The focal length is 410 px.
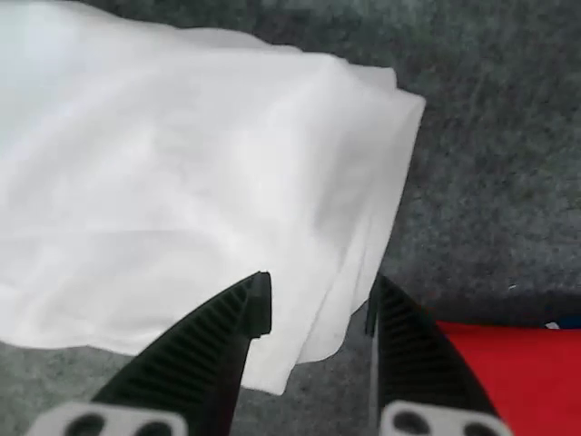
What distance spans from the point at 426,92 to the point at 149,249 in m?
0.144

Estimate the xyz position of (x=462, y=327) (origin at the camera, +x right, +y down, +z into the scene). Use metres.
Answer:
(0.080, 0.053, 0.200)

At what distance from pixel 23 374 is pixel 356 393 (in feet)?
0.590

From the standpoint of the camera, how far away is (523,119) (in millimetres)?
175

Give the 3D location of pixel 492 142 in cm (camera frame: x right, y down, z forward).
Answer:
(8.4, -3.3, 17.8)

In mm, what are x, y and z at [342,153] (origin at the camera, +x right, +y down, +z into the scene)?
(19, -28, 180)

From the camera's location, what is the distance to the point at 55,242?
0.636ft

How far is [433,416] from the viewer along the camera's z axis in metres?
0.075

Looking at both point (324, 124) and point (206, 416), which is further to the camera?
point (324, 124)

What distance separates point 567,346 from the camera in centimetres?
18.5

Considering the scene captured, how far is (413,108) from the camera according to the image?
6.76 inches

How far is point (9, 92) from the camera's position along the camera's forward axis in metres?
0.171

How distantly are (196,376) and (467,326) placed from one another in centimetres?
15.6

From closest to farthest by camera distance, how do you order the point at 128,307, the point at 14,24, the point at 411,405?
the point at 411,405
the point at 14,24
the point at 128,307

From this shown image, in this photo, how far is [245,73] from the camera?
16.9 centimetres

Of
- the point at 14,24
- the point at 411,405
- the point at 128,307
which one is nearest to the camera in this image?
the point at 411,405

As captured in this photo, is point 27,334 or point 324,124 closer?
point 324,124

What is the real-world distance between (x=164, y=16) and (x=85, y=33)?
1.29 inches

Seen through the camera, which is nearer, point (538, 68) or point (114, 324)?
point (538, 68)

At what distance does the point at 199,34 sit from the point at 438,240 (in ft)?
0.453

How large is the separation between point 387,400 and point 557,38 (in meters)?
0.162

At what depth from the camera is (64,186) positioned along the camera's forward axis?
0.185 m

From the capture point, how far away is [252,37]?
164 mm
